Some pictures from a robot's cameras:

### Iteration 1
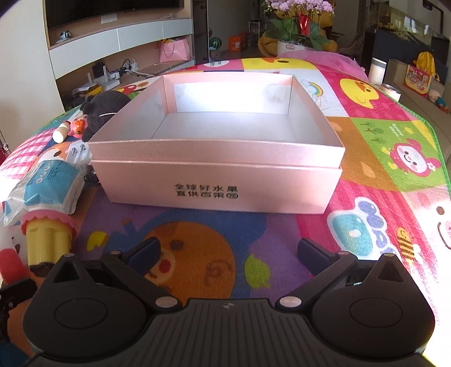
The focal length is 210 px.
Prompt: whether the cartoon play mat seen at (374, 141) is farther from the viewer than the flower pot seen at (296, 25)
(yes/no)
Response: no

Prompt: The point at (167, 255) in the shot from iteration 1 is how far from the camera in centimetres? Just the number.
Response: 14.7

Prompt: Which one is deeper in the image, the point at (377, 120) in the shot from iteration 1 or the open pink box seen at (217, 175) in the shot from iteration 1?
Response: point at (377, 120) in the shot from iteration 1


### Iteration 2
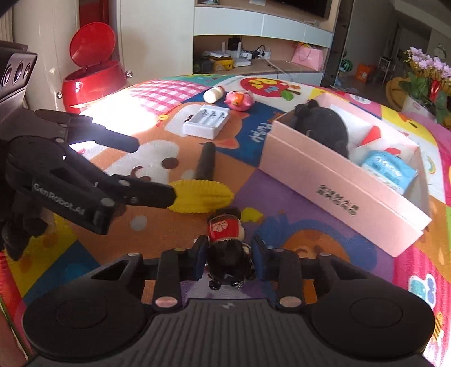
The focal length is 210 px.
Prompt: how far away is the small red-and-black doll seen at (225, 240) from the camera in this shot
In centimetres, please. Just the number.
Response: 12.2

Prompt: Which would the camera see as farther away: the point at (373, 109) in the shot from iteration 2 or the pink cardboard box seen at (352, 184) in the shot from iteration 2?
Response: point at (373, 109) in the shot from iteration 2

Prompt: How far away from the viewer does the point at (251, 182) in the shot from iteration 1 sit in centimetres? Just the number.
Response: 15.0

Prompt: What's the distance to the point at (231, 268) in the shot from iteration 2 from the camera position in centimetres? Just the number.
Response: 11.1

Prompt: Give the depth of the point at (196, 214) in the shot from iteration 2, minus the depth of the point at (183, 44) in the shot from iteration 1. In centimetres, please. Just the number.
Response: -159.0

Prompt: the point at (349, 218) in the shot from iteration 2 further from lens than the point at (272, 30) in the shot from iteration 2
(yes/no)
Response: no

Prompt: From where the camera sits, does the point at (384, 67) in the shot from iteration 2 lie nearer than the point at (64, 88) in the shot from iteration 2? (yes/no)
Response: no

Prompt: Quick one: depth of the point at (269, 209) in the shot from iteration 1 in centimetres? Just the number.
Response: 16.9

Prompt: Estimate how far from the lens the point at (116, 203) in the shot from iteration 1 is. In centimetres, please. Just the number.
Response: 18.3

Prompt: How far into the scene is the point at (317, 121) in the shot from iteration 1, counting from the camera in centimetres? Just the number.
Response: 17.9

